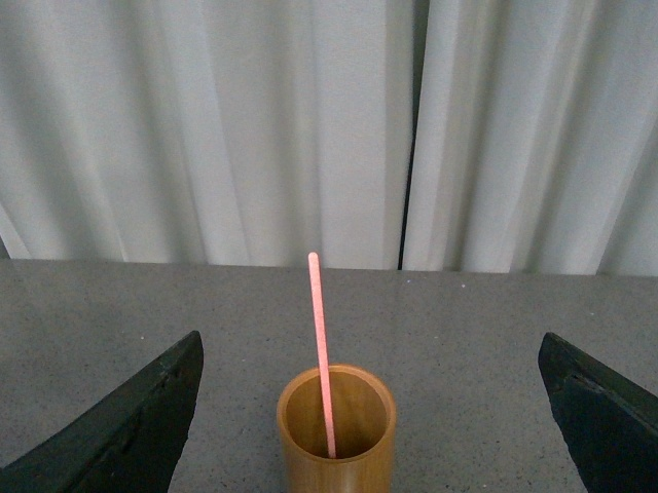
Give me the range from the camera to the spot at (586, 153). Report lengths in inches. 22.5 inches
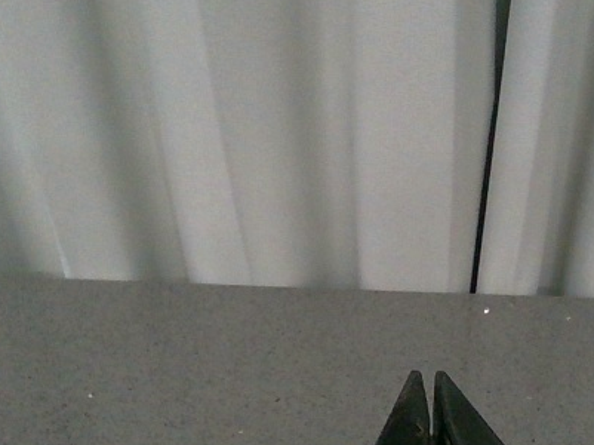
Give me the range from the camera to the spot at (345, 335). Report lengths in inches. 22.2 inches
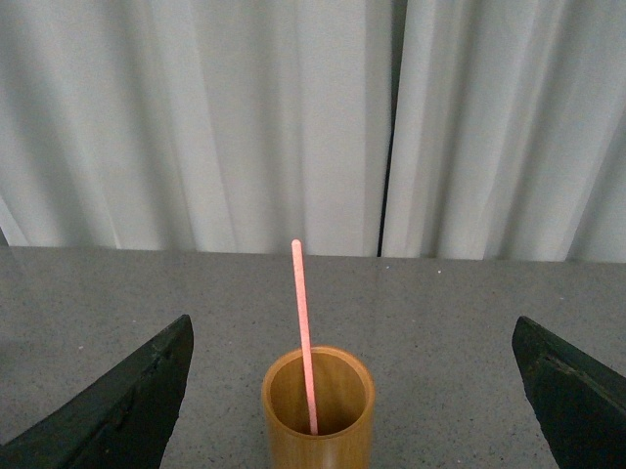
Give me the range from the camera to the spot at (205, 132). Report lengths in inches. 22.0 inches
